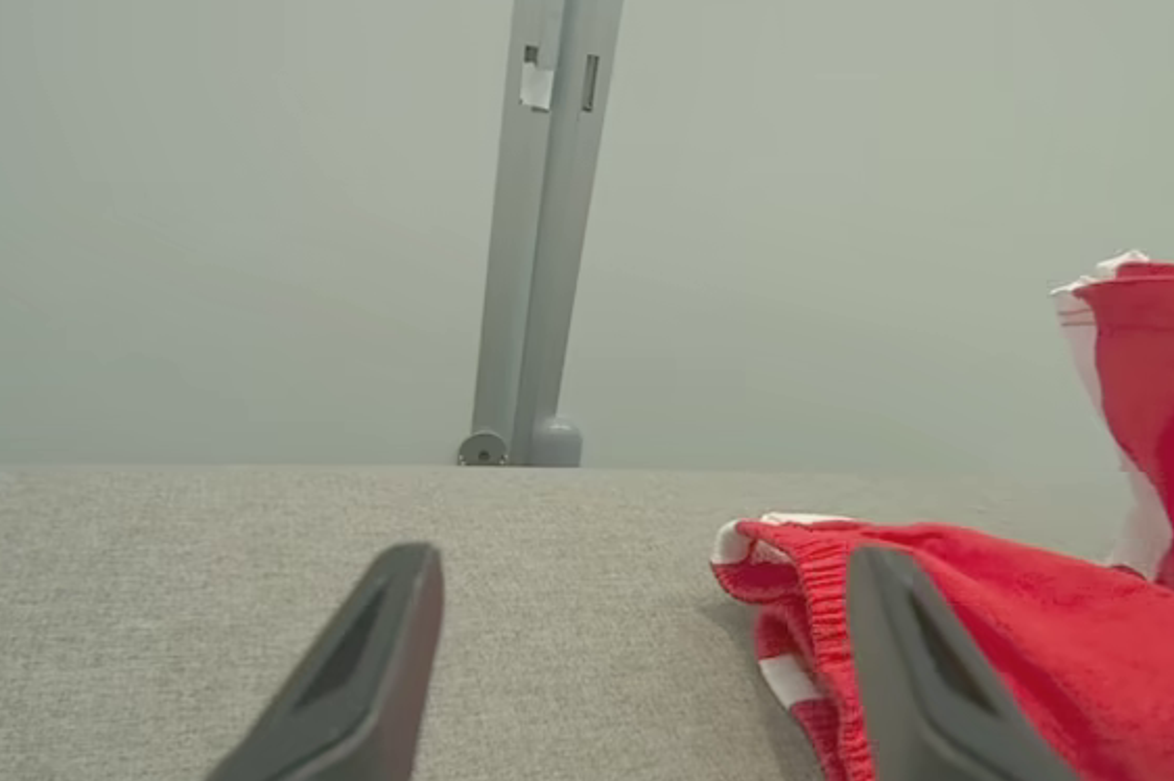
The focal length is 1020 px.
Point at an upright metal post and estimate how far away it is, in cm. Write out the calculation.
Position in the image: (550, 120)
Endpoints: (499, 128), (601, 139)
Span in the image = √((601 - 499)² + (139 - 128)²) = 103 px
True span ≈ 6.9 cm
Distance = focal length × true span / span in the image = 1020 × 6.9 / 103 = 68.3 cm
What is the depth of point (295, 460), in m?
0.73
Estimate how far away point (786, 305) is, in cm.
79.7
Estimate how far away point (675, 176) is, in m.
0.72
